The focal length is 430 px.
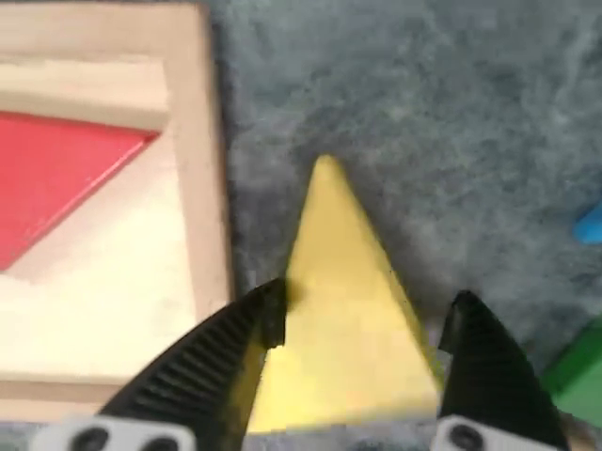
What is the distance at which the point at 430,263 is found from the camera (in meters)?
0.120

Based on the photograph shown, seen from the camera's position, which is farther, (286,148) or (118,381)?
(118,381)

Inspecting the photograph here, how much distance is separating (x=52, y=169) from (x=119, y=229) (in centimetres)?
2.3

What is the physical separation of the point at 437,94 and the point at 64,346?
5.29 inches

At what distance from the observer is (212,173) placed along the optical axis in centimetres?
10.3

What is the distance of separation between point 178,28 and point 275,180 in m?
0.042

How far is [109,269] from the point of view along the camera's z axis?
0.409ft

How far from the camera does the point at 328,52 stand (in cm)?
9.7

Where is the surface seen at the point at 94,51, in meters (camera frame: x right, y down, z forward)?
(-0.044, -0.037, 0.094)

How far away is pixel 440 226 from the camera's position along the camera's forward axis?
0.115 meters

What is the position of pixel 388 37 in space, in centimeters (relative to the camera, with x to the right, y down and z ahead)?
(2.0, -4.1, 9.5)

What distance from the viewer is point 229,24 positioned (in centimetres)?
9.6

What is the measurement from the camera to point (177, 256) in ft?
0.396

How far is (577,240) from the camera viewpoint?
11.3 cm

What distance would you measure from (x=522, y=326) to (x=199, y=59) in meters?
0.115

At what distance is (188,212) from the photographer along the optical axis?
108 mm

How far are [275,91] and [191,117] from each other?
2.1 centimetres

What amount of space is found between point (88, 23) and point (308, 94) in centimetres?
4.9

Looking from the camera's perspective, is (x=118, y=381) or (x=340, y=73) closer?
(x=340, y=73)

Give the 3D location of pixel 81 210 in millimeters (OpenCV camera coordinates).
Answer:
(-58, -3, 117)

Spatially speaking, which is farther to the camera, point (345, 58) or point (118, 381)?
point (118, 381)
